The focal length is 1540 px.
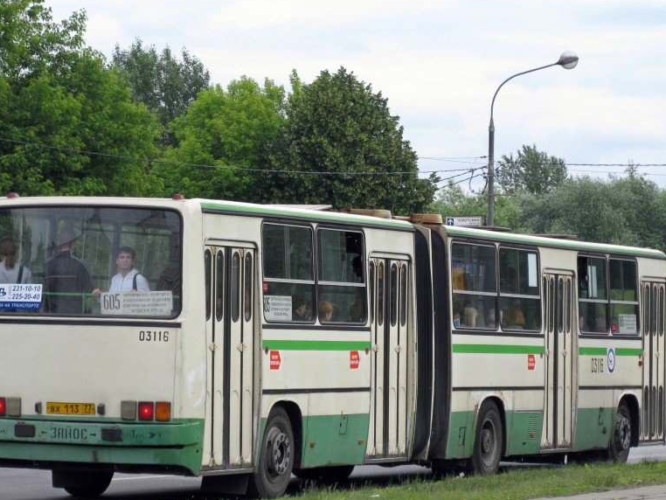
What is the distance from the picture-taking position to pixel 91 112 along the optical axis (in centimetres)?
4886

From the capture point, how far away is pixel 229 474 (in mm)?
15290

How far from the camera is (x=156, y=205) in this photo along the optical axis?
15.1 meters

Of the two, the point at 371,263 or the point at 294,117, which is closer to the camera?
the point at 371,263

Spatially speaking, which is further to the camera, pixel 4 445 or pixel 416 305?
pixel 416 305

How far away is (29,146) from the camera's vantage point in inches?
1752

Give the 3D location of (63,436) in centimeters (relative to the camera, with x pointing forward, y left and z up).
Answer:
(1493, 262, -181)

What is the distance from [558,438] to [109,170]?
3010 centimetres

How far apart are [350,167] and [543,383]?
141 ft

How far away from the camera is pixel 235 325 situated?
609 inches

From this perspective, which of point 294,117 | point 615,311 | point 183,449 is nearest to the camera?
point 183,449

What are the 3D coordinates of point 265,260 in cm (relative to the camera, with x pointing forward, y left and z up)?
(1601, 71, -11)

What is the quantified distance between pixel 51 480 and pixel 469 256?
5937 millimetres

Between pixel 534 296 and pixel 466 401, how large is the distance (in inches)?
96.7

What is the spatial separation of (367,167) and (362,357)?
1831 inches

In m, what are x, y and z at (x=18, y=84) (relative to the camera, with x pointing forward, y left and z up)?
(47.52, 9.69, 5.11)

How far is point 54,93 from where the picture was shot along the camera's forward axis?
4616cm

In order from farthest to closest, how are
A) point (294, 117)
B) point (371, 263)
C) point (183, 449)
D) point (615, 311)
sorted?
point (294, 117) → point (615, 311) → point (371, 263) → point (183, 449)

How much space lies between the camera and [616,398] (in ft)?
75.6

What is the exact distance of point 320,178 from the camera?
64311 millimetres

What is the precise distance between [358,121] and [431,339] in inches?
1842

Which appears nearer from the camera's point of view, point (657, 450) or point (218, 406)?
point (218, 406)

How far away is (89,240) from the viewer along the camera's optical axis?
599 inches
